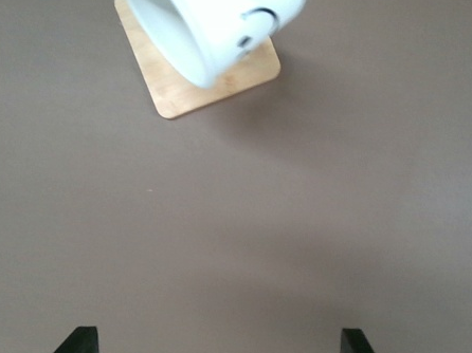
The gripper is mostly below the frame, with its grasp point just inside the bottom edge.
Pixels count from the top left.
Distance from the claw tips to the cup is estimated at 17.3 cm.
